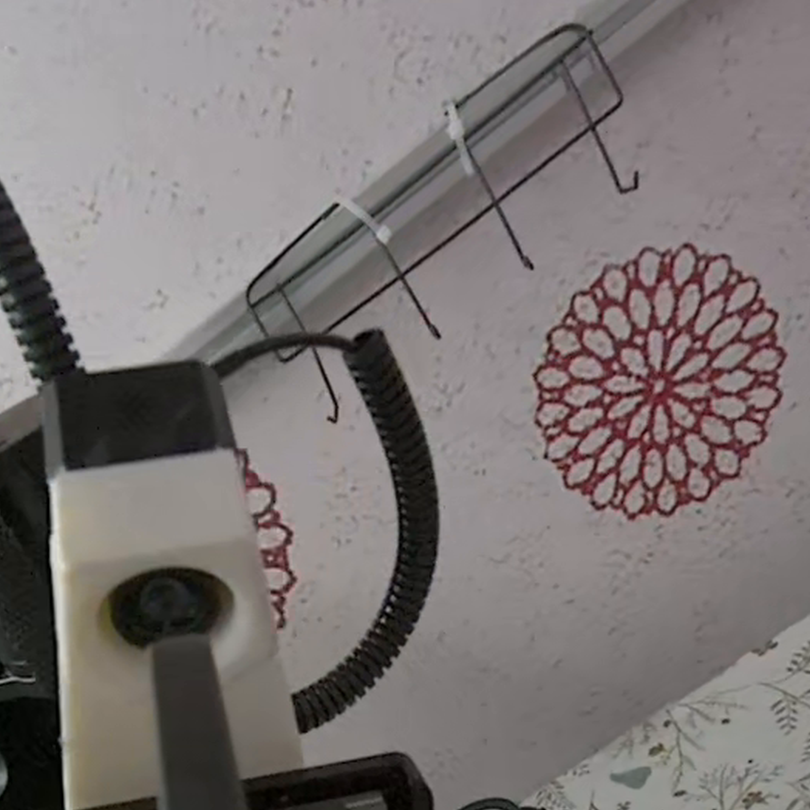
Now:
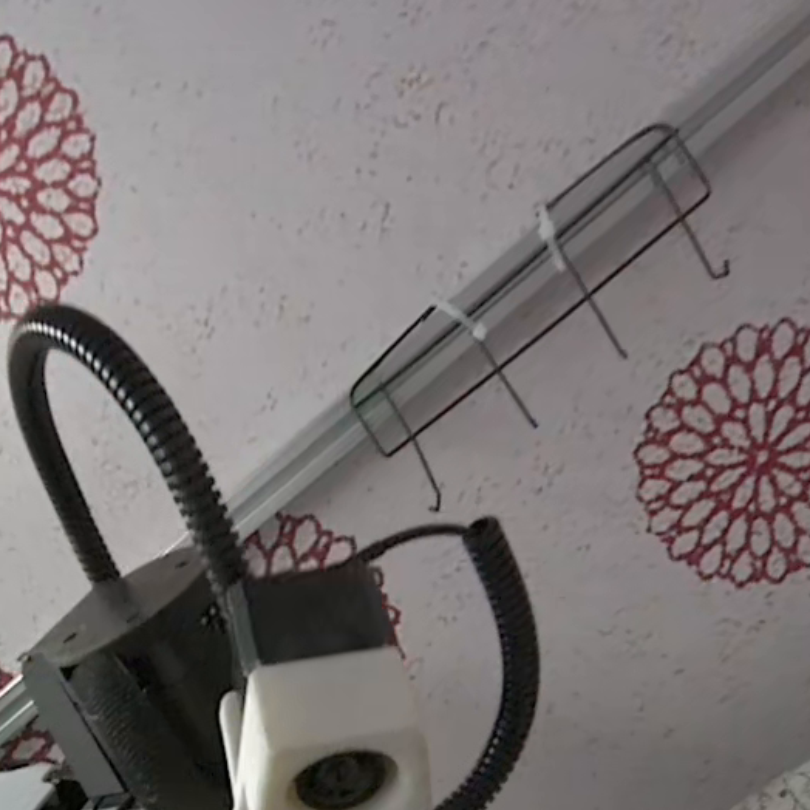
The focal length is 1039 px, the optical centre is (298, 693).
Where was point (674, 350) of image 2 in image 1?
[578, 269]
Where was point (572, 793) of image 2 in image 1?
[462, 723]
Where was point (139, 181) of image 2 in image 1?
[19, 41]
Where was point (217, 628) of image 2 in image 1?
moved
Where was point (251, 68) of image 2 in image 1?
out of view
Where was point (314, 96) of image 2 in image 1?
out of view
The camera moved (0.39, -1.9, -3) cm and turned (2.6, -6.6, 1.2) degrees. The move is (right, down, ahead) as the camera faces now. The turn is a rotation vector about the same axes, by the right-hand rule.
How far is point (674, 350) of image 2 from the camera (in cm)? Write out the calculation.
Match in image 1: (578, 269)
Lens distortion: small, but non-square pixels can throw off triangulation
Depth ~ 69.8 cm
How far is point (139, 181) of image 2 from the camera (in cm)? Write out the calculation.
Match in image 1: (19, 41)
Lens distortion: small, but non-square pixels can throw off triangulation
Depth ~ 69.2 cm
